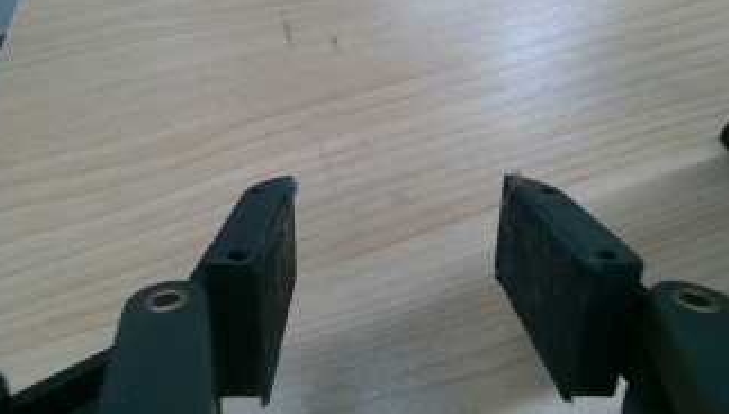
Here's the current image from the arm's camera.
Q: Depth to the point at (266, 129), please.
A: 19.7 centimeters.
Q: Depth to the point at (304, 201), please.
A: 17.2 centimeters.
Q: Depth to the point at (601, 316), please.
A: 7.4 centimeters.
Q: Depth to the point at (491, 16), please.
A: 23.4 centimeters.
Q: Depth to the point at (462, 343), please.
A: 13.7 centimeters.
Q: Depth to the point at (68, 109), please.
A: 21.6 centimeters.
